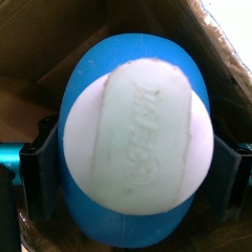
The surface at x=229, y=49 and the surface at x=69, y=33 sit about 13.6 cm from each other.
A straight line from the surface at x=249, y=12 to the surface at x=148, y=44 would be 21.2 cm long.
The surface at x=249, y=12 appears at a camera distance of 23.9 cm.
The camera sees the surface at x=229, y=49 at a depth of 7.8 cm.
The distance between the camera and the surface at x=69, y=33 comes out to 17.7 cm.
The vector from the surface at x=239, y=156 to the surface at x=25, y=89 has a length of 16.2 cm.
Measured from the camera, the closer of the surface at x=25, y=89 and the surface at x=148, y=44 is the surface at x=148, y=44.
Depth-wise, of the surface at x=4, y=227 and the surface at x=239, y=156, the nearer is the surface at x=4, y=227.
